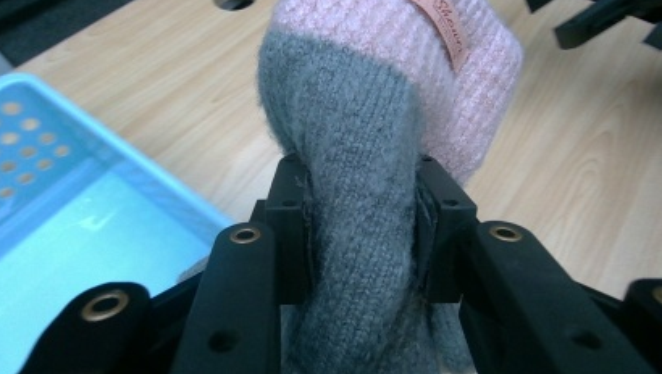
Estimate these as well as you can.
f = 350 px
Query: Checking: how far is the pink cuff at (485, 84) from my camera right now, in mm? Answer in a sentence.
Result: Measured from the camera, the pink cuff at (485, 84) is 102 mm away.
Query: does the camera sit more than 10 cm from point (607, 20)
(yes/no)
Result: yes
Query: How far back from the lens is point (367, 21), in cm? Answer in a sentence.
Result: The distance between the lens and point (367, 21) is 8.8 cm.
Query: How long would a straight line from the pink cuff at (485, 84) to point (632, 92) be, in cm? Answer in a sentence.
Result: Going straight from the pink cuff at (485, 84) to point (632, 92) covers 34.1 cm.
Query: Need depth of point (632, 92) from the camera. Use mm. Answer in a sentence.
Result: Point (632, 92) is at a depth of 333 mm.
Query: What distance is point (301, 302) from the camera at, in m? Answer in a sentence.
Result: Point (301, 302) lies at roughly 0.085 m from the camera.
